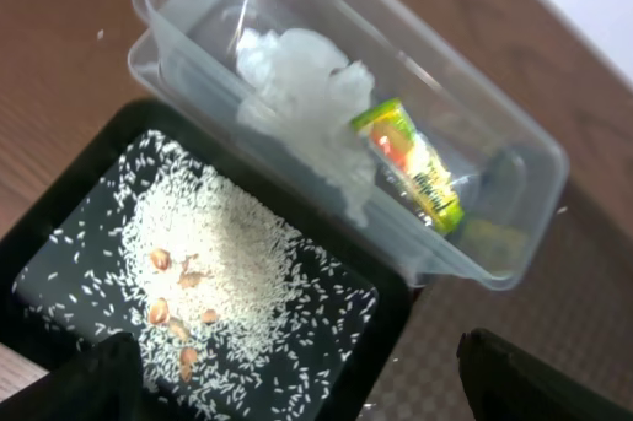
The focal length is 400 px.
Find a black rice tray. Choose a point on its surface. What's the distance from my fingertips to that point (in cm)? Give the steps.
Where the fingertips would meet: at (293, 352), depth ≈ 9.5 cm
Black rice tray: at (53, 296), depth ≈ 28.4 cm
Forward = object depth - fingertip depth = 28.4 - 9.5 = 18.9 cm
Right of the fingertips ≈ -17.4 cm
Down from the fingertips ≈ 2.8 cm
Distance = sqrt(forward^2 + right^2 + down^2) = sqrt(18.9^2 + (-17.4)^2 + 2.8^2) = 25.8 cm
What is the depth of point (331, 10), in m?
0.33
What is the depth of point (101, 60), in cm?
32.4
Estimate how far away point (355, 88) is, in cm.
35.4
